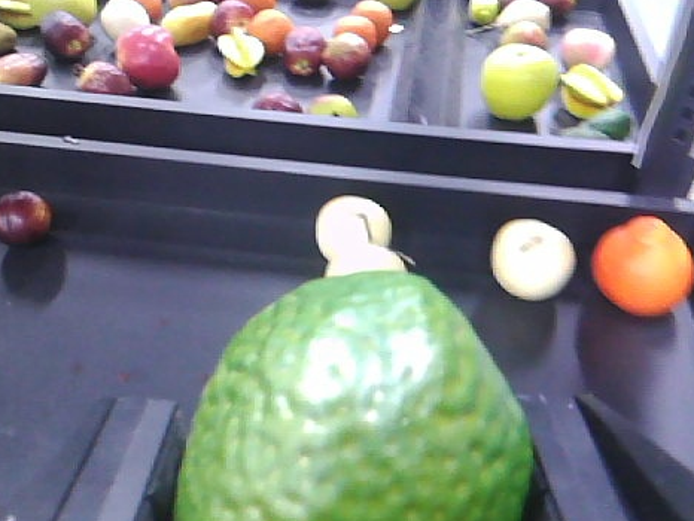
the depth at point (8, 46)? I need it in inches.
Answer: about 49.4 in
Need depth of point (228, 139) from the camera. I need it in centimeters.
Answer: about 98.6 cm
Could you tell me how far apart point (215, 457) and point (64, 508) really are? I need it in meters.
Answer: about 0.021 m
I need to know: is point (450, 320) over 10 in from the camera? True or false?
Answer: false
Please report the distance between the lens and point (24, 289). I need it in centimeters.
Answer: about 79.5 cm
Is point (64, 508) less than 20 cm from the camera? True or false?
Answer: true
